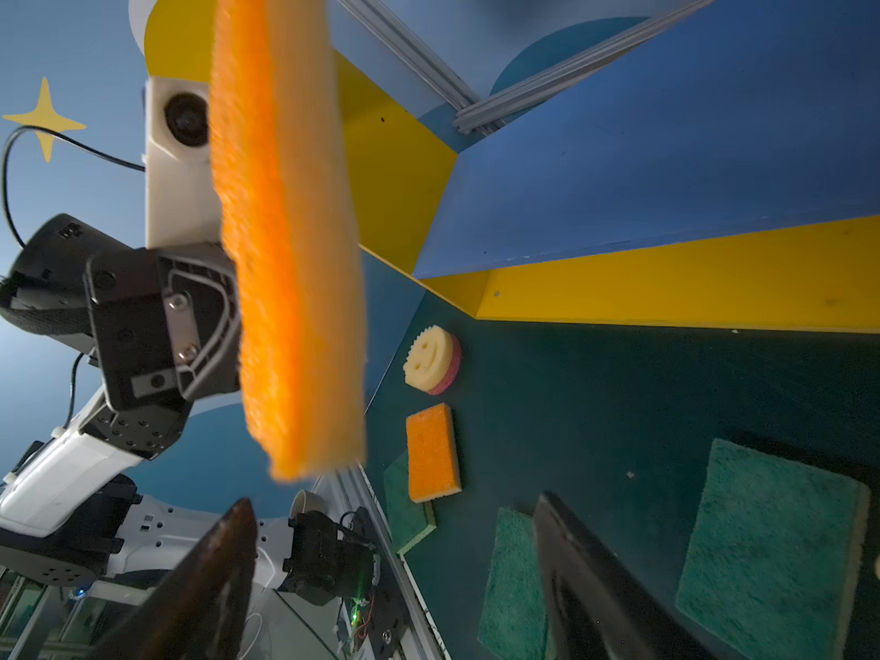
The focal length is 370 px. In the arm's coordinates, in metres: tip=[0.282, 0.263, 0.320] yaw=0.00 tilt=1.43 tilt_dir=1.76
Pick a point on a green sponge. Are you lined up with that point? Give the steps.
Green sponge: at (766, 585)
Going straight down, the gripper lands at: (789, 648)
Error right in the image ≈ 0.008 m, after correcting for the viewing angle (in raw pixels, the point is left of the landing spot)
Error up in the image ≈ 0.027 m
Image right, in the arm's axes = (cos(yaw), sin(yaw)) = (cos(0.00), sin(0.00)) = (1.000, 0.000)
Image up, in the arm's axes = (-sin(yaw), cos(yaw)) = (0.000, 1.000)
Move = error right × image right + error up × image up = 0.008 × (1.000, 0.000) + 0.027 × (0.000, 1.000) = (0.008, 0.027) m
Target = tip + move = (0.282, 0.263) + (0.008, 0.027) = (0.290, 0.290) m
Distance to move = √(0.008² + 0.027²) = 0.028 m
Lined up (within 0.02 m)? 0.028 ≥ 0.02, so no
